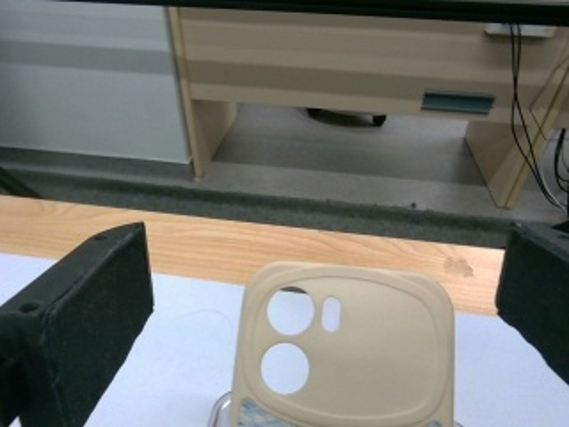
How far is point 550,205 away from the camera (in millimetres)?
1427

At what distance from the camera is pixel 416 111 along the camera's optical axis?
125.2 cm

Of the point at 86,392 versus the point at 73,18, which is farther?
the point at 73,18

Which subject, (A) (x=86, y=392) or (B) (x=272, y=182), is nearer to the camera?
(A) (x=86, y=392)

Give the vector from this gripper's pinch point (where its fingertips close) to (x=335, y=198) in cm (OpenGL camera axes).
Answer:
(18.2, 6.4, -135.2)

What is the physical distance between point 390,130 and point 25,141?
5.259ft

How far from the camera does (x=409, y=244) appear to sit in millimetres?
359

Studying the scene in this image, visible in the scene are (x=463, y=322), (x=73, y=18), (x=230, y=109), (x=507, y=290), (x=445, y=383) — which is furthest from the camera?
(x=230, y=109)

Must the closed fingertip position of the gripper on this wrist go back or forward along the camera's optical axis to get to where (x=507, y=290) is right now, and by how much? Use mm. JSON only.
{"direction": "back", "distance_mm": 25}

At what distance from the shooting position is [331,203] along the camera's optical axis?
1.44 metres

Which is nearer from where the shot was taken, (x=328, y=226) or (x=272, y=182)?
(x=328, y=226)

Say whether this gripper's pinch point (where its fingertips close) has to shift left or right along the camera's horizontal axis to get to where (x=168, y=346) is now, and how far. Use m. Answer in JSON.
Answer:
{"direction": "left", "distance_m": 0.087}

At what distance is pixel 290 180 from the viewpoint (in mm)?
1554

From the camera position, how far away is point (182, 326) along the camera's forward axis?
26.5cm

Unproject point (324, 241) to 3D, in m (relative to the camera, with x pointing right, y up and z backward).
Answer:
(0.038, -0.026, -0.363)

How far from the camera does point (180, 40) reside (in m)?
1.23

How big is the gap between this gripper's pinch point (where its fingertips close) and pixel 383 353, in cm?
6.0

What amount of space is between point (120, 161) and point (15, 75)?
0.45 meters

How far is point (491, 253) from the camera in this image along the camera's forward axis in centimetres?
34.7

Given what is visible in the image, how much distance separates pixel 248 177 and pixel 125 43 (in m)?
0.63

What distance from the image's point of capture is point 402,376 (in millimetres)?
140

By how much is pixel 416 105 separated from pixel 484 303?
1.07 m

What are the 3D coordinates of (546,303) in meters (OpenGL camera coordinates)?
(0.052, -0.018, -0.076)

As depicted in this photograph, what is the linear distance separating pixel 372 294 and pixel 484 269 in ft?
0.75

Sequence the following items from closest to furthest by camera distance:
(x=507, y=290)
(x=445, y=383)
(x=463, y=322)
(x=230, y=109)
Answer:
(x=507, y=290), (x=445, y=383), (x=463, y=322), (x=230, y=109)

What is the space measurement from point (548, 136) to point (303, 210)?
0.83m

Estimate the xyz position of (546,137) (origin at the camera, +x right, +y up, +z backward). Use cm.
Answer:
(84.2, 24.3, -121.7)
